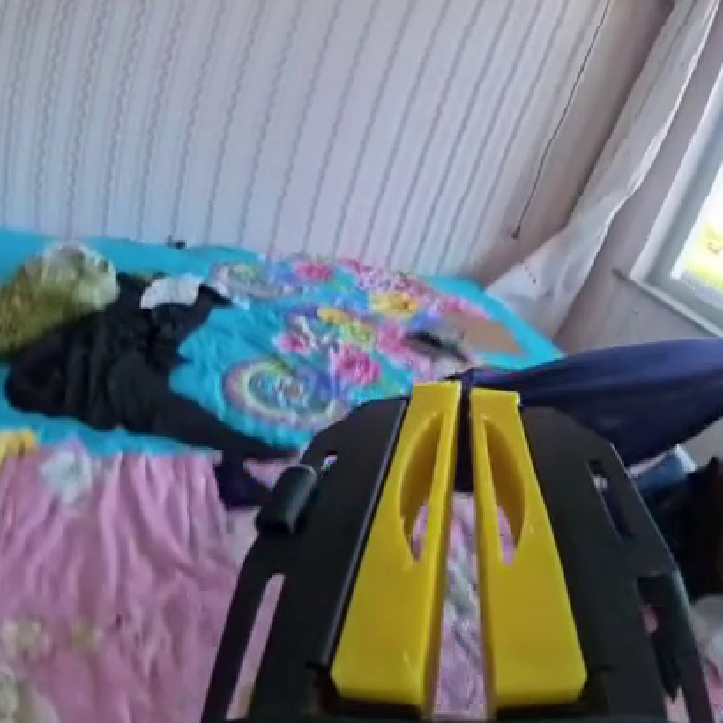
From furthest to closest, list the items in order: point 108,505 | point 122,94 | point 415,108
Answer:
point 415,108, point 122,94, point 108,505

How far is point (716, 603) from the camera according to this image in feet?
2.767

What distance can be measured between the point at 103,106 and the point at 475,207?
1755 mm

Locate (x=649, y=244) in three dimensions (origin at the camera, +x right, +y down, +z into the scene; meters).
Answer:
(1.474, -0.637, 2.244)

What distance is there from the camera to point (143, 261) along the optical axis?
180.3 centimetres

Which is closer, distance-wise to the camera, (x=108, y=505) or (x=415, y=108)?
(x=108, y=505)

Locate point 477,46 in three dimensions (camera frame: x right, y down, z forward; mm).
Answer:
(450, -1425, 1941)

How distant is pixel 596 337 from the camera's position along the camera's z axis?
96.98 inches

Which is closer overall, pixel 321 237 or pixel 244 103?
pixel 244 103

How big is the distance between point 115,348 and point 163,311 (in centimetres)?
24.2

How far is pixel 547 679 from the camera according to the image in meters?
0.055

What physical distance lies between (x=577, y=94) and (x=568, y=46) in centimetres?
26.2

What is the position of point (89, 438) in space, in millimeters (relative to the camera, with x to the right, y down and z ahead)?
(-583, 152, 983)

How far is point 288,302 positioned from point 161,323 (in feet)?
1.737

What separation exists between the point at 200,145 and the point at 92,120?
0.446 m

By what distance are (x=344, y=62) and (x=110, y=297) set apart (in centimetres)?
129.5

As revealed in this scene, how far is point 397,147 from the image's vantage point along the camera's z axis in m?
2.131

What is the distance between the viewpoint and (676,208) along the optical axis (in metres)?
2.170

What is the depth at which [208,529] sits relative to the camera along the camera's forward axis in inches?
33.83

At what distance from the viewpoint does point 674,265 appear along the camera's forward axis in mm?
2253

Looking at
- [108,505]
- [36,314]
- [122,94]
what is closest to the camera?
[108,505]

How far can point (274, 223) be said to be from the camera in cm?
216.5

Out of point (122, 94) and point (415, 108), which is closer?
point (122, 94)
